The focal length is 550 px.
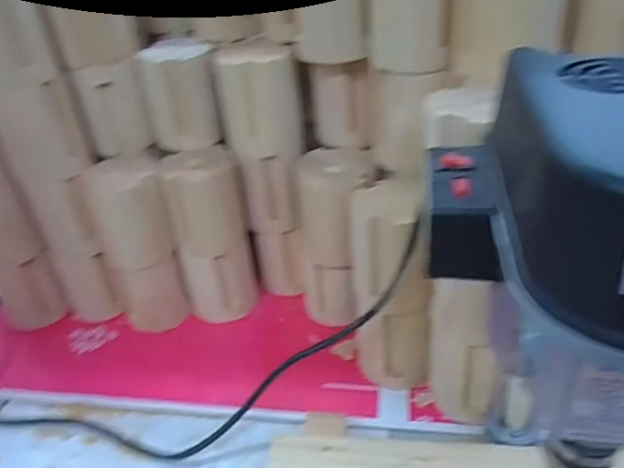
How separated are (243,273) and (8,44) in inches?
13.16

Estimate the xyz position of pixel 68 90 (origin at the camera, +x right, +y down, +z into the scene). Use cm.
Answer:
(-25.1, -14.8, 56.2)

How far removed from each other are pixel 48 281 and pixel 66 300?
0.033 meters

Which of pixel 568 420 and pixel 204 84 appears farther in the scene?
pixel 204 84

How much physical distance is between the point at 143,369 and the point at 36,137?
271 mm

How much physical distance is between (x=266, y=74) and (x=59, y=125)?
0.220 meters

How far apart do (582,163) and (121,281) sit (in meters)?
0.553

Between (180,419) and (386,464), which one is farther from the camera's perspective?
(180,419)

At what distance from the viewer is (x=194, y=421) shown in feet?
1.786

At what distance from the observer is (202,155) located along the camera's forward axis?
1.963 ft

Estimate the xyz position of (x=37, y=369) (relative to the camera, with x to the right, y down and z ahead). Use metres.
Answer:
(-0.311, 0.154, 0.617)

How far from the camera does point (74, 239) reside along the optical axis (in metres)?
0.612

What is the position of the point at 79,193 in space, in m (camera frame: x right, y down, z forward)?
(-0.243, -0.042, 0.569)

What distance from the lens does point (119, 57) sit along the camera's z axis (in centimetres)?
56.2

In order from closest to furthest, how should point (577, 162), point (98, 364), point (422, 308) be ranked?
point (577, 162)
point (422, 308)
point (98, 364)

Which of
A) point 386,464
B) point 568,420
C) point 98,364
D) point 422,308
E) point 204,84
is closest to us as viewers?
point 568,420

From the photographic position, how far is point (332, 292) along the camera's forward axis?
2.029 feet

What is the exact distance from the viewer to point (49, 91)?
53.9 cm

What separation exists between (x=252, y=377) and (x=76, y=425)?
0.181 m

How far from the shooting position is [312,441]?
480mm

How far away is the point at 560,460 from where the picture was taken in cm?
28.3

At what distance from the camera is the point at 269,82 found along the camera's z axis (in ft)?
1.782

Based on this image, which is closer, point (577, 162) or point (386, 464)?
point (577, 162)
